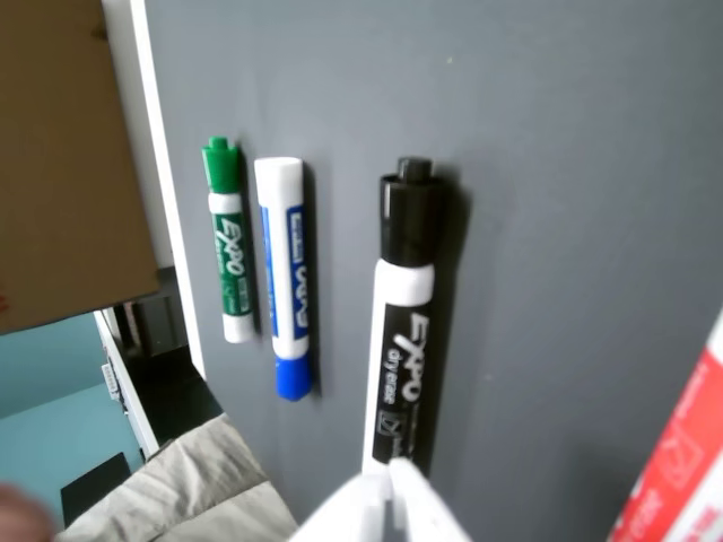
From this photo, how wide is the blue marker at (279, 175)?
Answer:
0.7 in
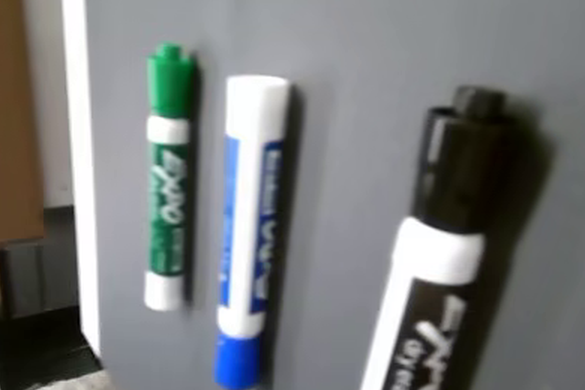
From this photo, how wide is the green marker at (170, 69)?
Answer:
0.6 in
